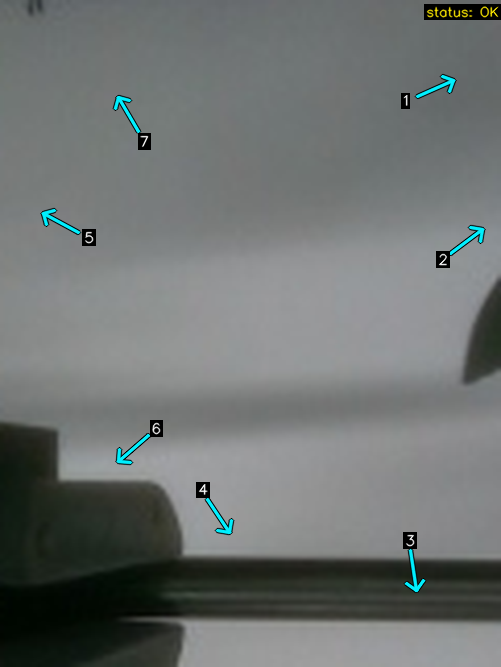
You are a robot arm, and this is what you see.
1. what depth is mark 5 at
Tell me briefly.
Around 0.174 m.
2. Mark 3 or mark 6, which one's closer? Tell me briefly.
Mark 3 is closer.
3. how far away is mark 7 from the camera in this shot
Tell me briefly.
The depth is 0.178 m.
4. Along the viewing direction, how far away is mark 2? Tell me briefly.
Approximately 0.185 m.
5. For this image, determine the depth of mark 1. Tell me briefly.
0.187 m or so.
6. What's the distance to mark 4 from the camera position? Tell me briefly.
About 0.173 m.
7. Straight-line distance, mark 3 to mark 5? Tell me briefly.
I get 0.111 m.
